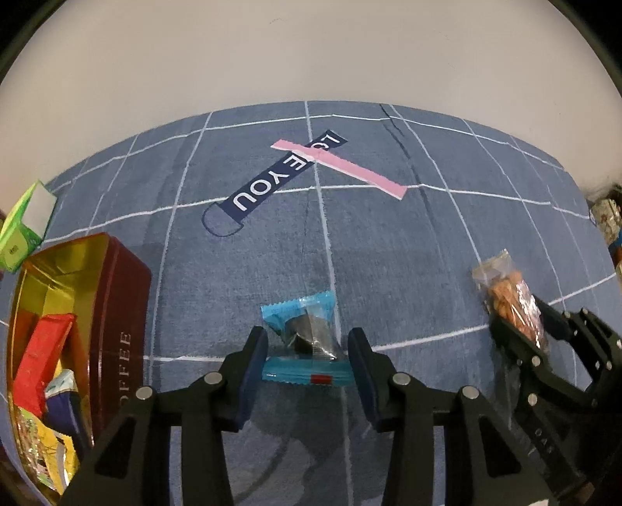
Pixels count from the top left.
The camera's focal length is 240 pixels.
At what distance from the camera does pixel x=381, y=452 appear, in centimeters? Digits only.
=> 10.3
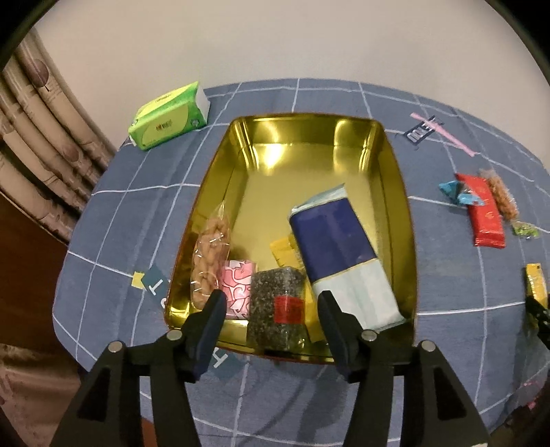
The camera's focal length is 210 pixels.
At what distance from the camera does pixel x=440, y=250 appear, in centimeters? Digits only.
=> 16.6
